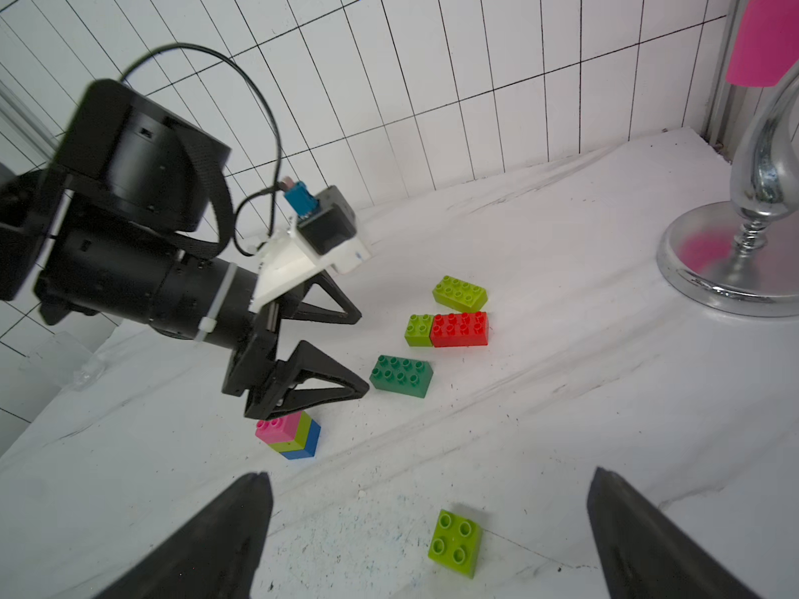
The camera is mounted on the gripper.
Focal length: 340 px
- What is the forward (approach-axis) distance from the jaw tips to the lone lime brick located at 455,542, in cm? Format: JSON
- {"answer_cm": 9}
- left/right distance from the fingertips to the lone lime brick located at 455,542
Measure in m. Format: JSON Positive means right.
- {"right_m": 0.02}
